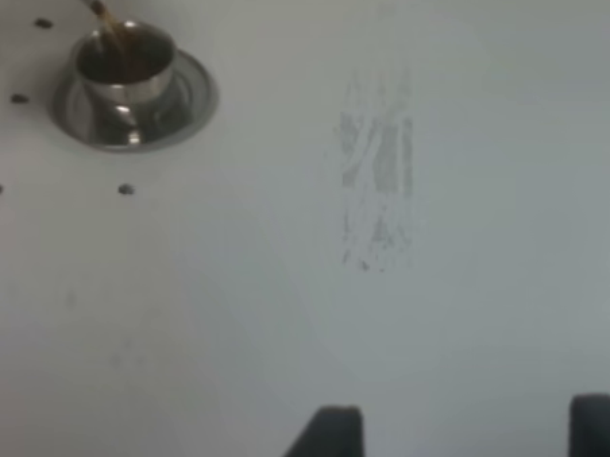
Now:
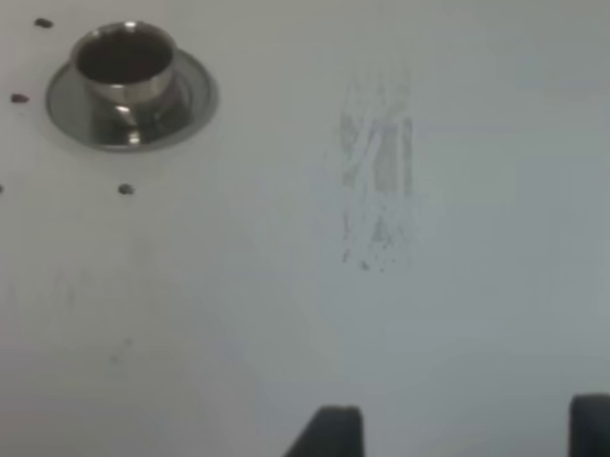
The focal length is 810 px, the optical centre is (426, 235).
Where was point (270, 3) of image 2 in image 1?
[270, 3]
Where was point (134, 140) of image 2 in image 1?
[134, 140]
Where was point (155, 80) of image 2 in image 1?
[155, 80]
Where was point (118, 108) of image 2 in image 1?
[118, 108]
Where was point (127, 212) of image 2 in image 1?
[127, 212]
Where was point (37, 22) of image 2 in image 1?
[36, 22]
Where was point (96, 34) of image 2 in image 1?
[96, 34]
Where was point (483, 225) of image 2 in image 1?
[483, 226]
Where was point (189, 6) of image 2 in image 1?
[189, 6]
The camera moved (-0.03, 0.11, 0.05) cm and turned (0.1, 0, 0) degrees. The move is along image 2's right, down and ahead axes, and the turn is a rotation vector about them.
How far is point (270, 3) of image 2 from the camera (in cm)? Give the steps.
Match in image 1: (270, 3)
Lens distortion: small
Without the rotation = (270, 3) rotated by (-0.1, 0, 0) degrees = (270, 5)
Shift in y = 5 − 3 = 2 px, too small to triangulate
Estimated depth ≈ 57.8 cm
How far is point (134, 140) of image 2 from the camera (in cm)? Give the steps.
Match in image 1: (134, 140)
Lens distortion: small
Without the rotation = (134, 140) rotated by (-0.1, 0, 0) degrees = (134, 141)
Shift in y = 141 − 140 = 1 px, too small to triangulate
Estimated depth ≈ 46.9 cm
